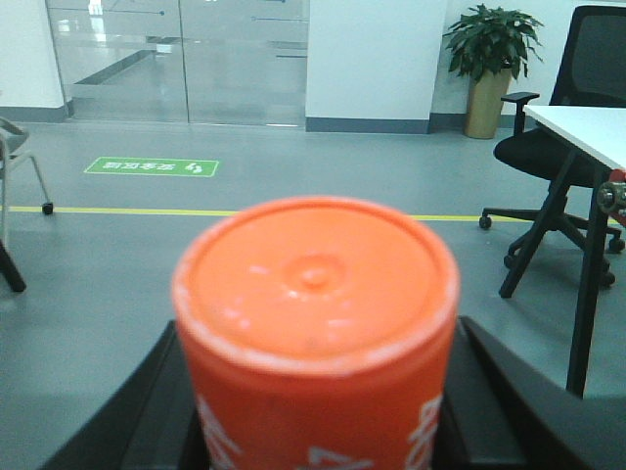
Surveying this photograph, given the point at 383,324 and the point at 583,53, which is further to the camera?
the point at 583,53

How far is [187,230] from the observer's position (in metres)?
2.254

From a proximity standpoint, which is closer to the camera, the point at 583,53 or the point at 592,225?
the point at 592,225

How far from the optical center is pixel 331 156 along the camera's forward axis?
3.239 meters

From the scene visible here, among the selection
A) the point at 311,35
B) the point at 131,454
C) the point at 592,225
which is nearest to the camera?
the point at 131,454

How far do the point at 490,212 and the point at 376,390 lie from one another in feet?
8.020

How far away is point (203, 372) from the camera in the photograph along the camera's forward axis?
0.071 meters

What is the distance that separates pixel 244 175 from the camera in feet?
9.479

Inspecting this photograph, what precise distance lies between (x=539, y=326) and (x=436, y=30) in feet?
7.848

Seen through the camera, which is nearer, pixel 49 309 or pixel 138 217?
pixel 49 309

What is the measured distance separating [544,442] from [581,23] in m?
2.549

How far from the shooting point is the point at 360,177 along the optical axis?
292.1 centimetres

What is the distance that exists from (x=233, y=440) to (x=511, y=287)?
76.08 inches

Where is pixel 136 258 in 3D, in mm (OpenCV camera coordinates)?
(-736, 167, 2025)

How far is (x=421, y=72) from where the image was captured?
352.6 cm

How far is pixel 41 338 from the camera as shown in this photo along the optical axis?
5.176 ft

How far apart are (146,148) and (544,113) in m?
2.529

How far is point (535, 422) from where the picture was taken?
0.228ft

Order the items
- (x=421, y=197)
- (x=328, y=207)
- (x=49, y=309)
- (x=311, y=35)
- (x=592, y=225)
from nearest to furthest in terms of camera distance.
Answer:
(x=328, y=207), (x=592, y=225), (x=49, y=309), (x=421, y=197), (x=311, y=35)

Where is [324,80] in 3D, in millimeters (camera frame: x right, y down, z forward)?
(81, -998, 3526)

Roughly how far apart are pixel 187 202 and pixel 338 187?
846 millimetres

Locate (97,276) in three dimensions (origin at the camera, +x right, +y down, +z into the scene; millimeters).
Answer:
(-842, 229, 1900)

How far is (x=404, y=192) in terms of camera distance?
9.021ft
